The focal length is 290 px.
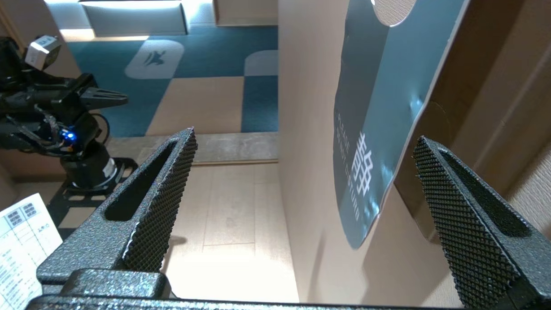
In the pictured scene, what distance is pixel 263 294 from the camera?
3.142 ft

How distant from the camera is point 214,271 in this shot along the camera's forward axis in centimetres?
102.7

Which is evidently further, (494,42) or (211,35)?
(211,35)

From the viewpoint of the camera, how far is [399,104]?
9.3cm

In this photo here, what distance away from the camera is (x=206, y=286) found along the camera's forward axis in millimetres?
987

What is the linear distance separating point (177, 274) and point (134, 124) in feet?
3.312

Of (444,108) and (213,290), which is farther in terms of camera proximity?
(213,290)

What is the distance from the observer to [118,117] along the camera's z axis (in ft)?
5.719

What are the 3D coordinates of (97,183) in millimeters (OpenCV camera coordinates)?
(-372, 60, 605)

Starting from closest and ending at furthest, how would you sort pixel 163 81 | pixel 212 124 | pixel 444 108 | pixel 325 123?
pixel 444 108
pixel 325 123
pixel 212 124
pixel 163 81

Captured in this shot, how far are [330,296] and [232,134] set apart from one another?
1.189 m

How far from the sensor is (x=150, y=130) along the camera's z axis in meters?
1.635

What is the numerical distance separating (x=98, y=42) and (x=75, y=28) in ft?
0.937

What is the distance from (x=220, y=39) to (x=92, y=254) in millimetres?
2845

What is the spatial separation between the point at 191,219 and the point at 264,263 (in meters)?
0.366

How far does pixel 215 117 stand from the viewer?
1.707 metres

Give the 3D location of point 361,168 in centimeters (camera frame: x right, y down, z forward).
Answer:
(3.9, 0.6, 13.1)

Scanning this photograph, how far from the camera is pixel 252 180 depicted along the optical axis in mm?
1338

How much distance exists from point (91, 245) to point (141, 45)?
2989 millimetres

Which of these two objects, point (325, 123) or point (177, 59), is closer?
point (325, 123)

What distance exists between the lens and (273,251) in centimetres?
107.3

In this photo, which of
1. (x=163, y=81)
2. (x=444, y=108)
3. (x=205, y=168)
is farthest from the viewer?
(x=163, y=81)

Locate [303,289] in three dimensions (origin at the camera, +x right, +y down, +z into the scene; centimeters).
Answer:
(7.9, 37.4, 79.9)
